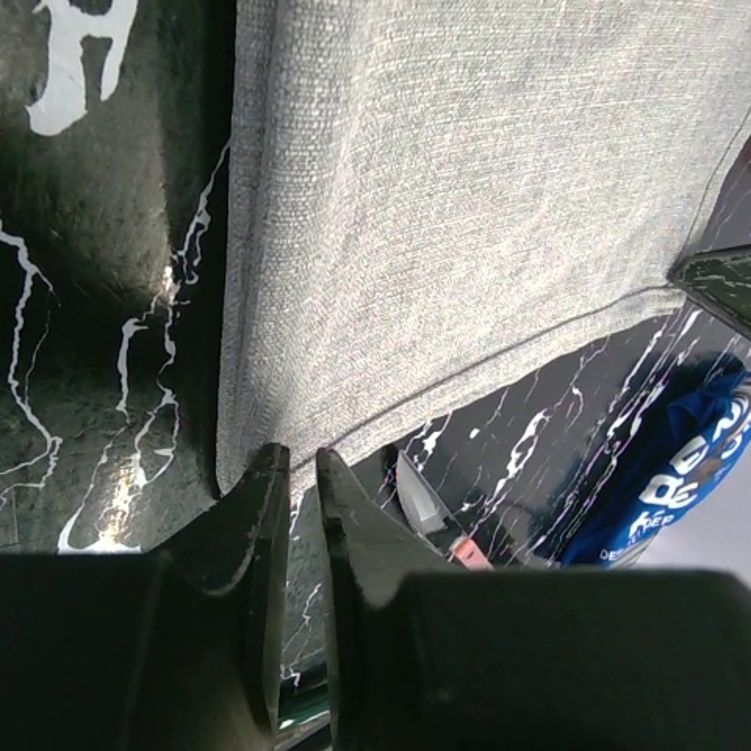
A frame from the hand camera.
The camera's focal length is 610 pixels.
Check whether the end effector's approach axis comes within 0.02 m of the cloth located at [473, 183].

no

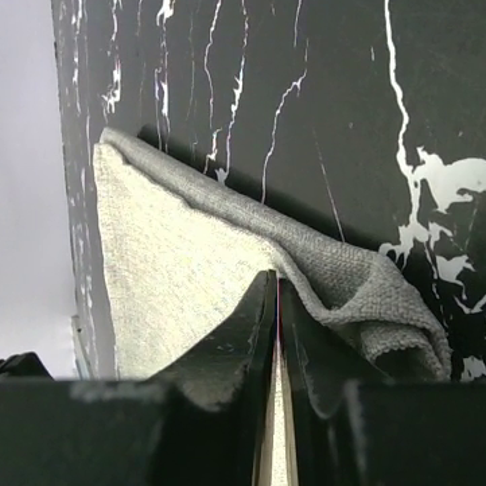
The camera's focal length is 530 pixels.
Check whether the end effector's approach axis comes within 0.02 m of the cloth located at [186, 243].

no

